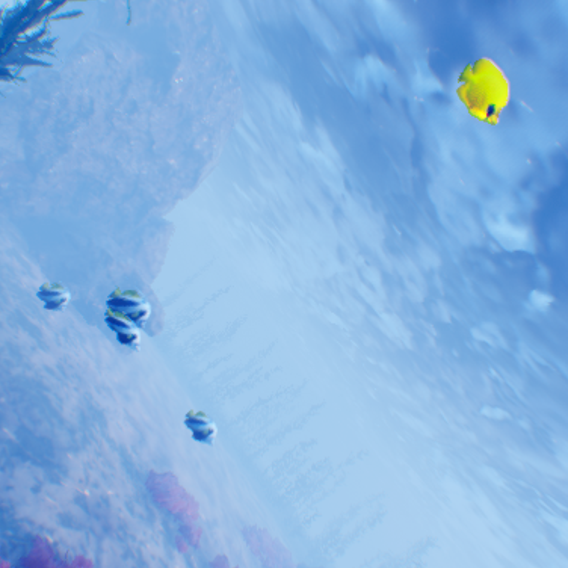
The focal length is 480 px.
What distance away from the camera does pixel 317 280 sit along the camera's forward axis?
36.0m

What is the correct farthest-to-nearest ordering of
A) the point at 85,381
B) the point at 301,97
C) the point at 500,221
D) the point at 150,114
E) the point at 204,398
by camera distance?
the point at 204,398
the point at 150,114
the point at 301,97
the point at 85,381
the point at 500,221

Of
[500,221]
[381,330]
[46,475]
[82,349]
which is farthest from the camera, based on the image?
[381,330]

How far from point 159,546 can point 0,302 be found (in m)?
7.96

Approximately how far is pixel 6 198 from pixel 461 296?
18836mm

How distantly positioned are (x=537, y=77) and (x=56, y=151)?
17441 mm

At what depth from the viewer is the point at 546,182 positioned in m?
11.9

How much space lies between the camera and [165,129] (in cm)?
2326

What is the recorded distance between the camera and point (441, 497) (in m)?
47.2

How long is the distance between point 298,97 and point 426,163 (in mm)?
7298

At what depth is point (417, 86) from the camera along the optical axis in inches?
540

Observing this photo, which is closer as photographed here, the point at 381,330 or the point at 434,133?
the point at 434,133

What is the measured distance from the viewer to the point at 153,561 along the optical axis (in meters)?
10.9

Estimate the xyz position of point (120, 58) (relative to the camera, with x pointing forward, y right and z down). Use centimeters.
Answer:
(2069, -693, -943)

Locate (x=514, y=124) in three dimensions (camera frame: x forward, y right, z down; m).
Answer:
(11.65, 5.34, -3.66)

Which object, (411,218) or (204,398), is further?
(204,398)

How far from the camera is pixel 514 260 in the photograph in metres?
14.7

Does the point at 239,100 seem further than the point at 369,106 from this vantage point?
Yes

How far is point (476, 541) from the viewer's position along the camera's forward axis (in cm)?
4592

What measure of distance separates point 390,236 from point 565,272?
334 inches

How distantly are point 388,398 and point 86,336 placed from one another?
27475mm

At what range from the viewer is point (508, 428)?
22.7m

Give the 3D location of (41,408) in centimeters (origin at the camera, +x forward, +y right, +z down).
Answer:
(1132, -586, 303)
